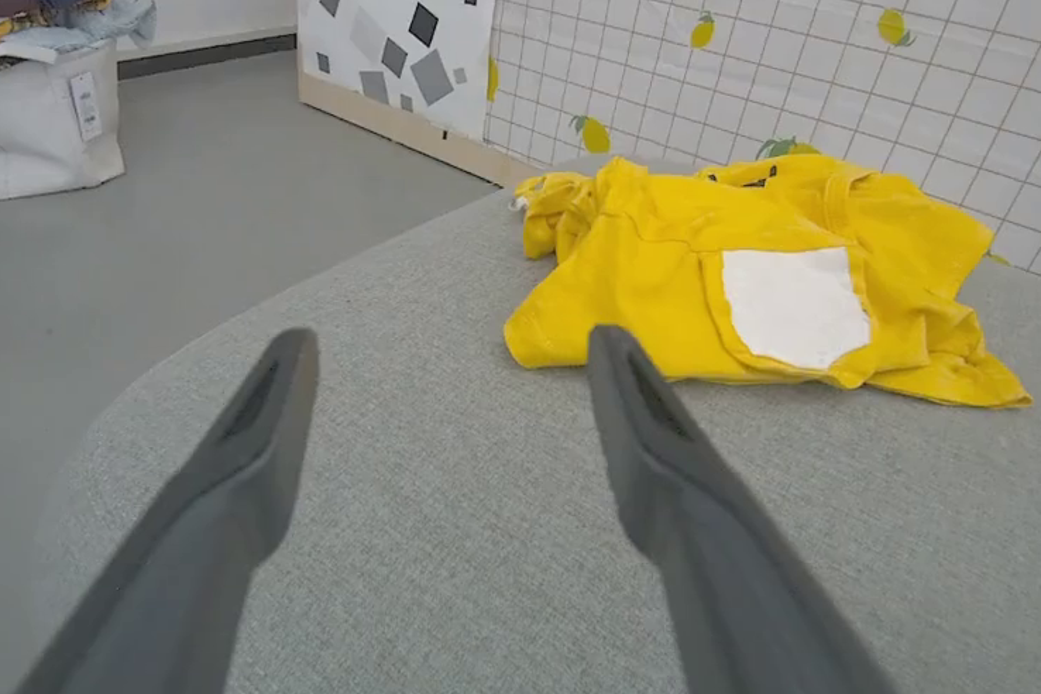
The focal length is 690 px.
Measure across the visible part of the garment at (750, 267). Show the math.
Physical span ≈ 22.6 cm
Edge pixels: (525, 248), (959, 285)
Span in pixels = √((959 − 525)² + (285 − 248)²) = 436 px
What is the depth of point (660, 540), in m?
0.079
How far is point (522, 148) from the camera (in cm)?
126.6
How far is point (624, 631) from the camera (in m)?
0.216
